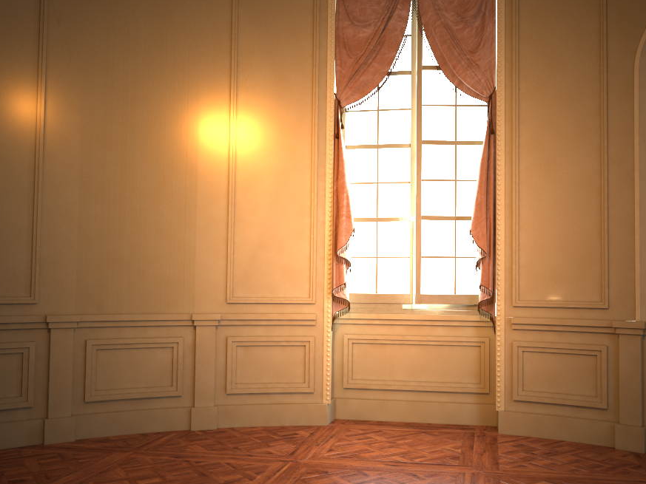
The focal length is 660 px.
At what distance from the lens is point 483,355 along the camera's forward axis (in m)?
5.20

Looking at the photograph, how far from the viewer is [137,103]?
16.8 ft

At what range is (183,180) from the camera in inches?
205

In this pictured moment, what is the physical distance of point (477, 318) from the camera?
5208 mm

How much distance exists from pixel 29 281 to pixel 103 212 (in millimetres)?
697

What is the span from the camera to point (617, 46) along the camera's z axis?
15.1 feet

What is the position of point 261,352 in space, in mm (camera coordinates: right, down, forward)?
(-485, 883, 5248)

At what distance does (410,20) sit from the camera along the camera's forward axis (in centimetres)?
538

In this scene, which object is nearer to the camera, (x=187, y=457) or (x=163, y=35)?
(x=187, y=457)

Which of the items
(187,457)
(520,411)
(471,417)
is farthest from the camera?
(471,417)

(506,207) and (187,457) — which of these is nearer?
(187,457)

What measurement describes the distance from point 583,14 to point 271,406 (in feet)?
12.5

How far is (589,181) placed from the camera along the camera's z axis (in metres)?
4.67

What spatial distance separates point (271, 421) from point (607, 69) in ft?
12.1

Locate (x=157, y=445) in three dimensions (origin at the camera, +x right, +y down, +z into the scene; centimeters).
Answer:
(-113, 140, 458)

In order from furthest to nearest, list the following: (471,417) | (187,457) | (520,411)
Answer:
(471,417), (520,411), (187,457)

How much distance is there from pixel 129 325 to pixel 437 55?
3.20 meters

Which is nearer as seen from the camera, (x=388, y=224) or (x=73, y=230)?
(x=73, y=230)

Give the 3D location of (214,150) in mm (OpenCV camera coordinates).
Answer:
(-854, -723, 5289)

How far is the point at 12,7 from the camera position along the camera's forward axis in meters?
4.74

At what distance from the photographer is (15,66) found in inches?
186

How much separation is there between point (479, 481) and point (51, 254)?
3279mm

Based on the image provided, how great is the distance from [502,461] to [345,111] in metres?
3.10
